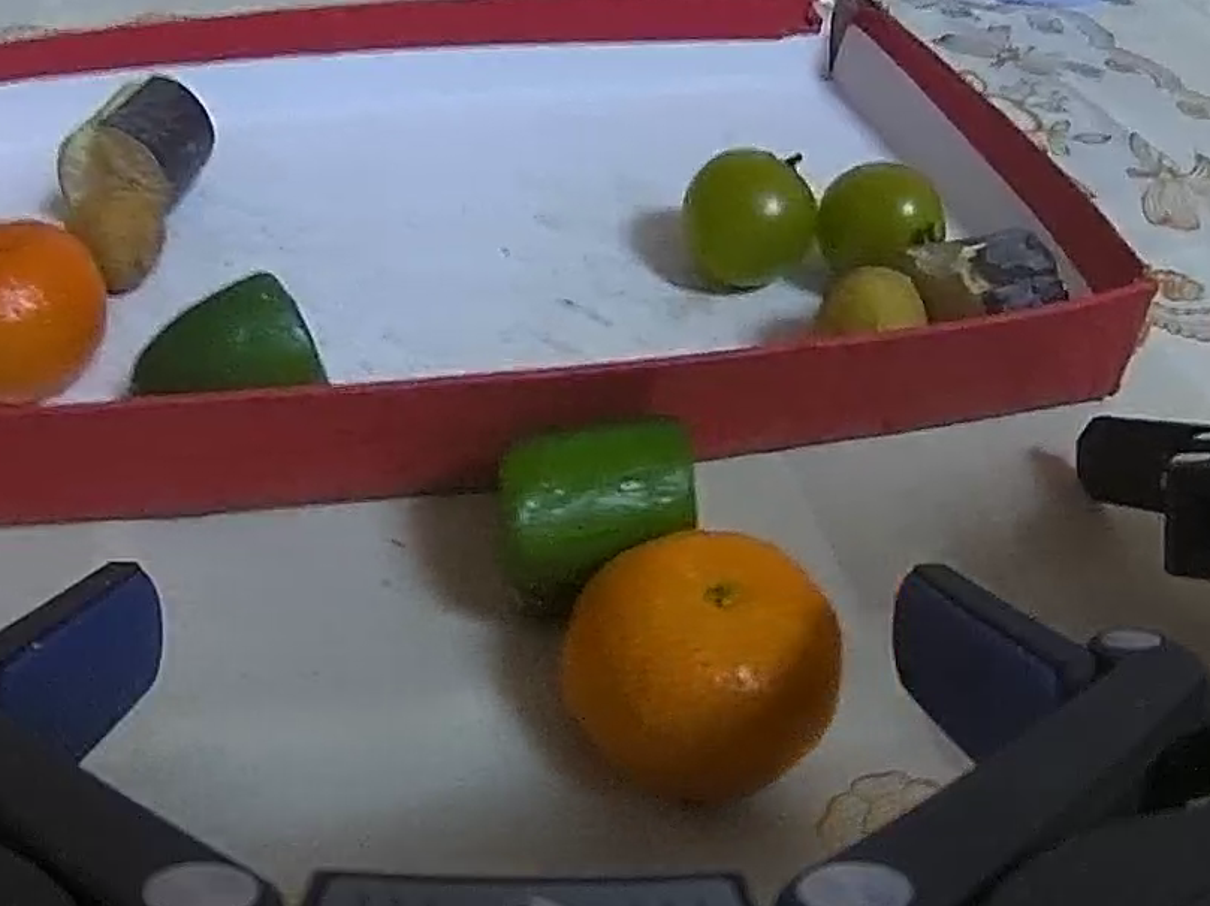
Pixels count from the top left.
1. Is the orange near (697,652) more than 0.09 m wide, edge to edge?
no
